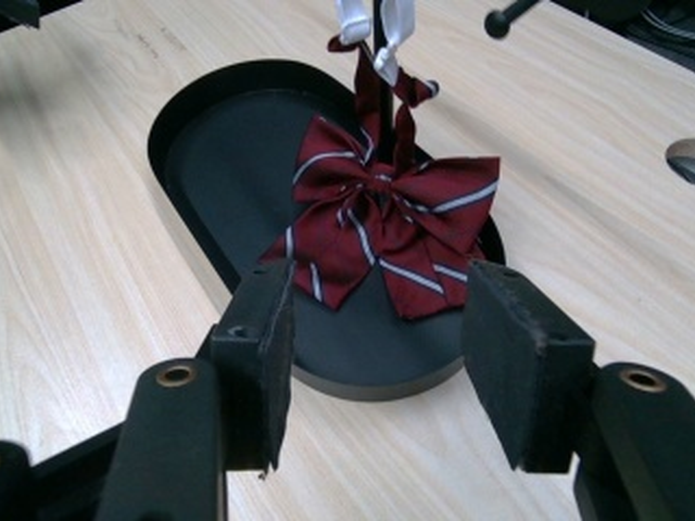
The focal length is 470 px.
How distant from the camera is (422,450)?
244 mm

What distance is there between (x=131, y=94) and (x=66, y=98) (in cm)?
6.2

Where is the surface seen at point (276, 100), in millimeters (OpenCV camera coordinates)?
(-59, -134, 395)

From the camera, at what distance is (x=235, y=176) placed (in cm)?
35.2

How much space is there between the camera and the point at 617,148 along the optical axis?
350 millimetres

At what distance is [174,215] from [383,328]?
0.173m

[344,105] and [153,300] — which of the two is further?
[344,105]

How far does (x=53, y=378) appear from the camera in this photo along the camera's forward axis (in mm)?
274

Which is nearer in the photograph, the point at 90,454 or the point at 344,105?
the point at 90,454

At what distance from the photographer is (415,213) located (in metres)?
0.282

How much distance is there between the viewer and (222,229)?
0.326 m

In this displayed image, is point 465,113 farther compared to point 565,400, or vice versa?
point 465,113

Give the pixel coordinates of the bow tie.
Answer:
(385,218)

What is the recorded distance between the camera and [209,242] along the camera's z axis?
314mm

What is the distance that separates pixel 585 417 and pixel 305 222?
0.830 ft

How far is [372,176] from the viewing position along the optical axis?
0.936ft

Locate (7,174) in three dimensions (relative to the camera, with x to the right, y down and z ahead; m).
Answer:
(-0.275, -0.070, 0.372)

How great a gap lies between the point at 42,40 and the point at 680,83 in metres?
0.598
